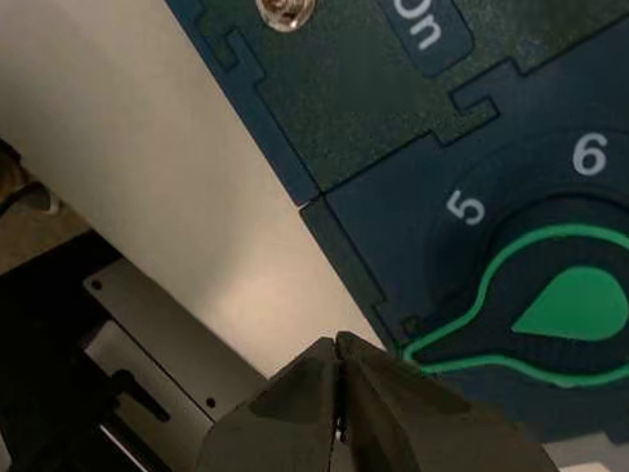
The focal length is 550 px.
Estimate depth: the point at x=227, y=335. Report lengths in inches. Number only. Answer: 12.5
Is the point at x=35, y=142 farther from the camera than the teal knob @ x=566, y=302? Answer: yes
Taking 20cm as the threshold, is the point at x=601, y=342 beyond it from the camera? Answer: no
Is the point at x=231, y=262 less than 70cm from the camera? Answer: yes
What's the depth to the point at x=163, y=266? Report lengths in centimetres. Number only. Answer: 31.7
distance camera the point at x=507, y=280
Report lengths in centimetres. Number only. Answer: 13.0
